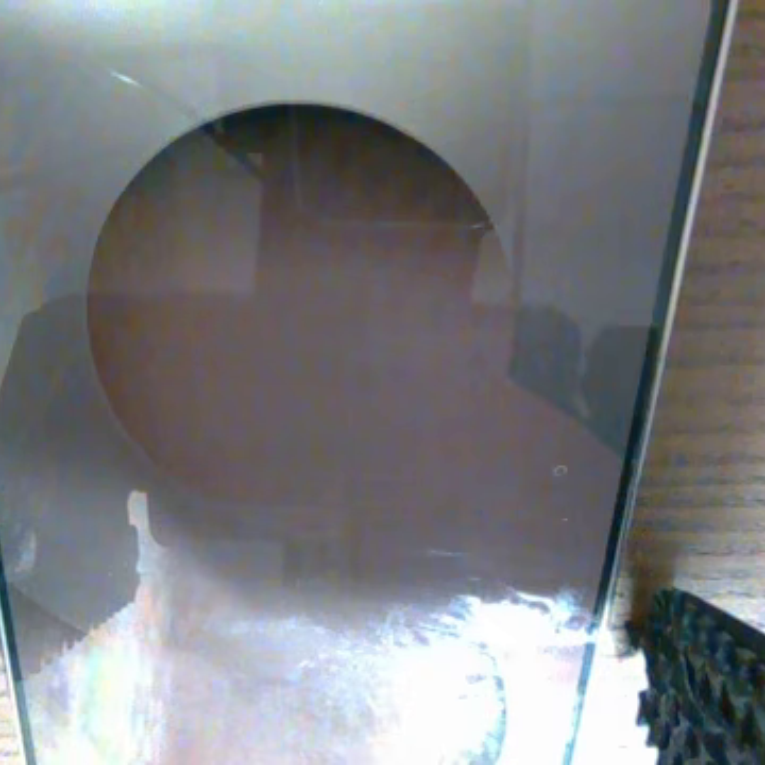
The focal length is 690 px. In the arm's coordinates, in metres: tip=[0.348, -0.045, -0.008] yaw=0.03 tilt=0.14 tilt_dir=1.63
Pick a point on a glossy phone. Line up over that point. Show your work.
Glossy phone: at (315, 319)
Going straight down, the gripper lands at: (313, 627)
Offset right in the picture: about -0.001 m
Offset up in the picture: about 0.044 m
Picture right, in the arm's axes = (cos(yaw), sin(yaw)) = (cos(0.03), sin(0.03)) = (1.000, 0.030)
Picture up, in the arm's axes = (-sin(yaw), cos(yaw)) = (-0.030, 1.000)
Move = offset right * picture right + offset up * picture up = -0.001 * (1.000, 0.030) + 0.044 * (-0.030, 1.000) = (-0.002, 0.044) m
Goal = tip + move = (0.348, -0.045) + (-0.002, 0.044) = (0.346, -0.001) m
Length of the move = sqrt((-0.002)^2 + 0.044^2) = 0.044 m
Lined up already (within 0.02 m)? 0.044 >= 0.02, so no
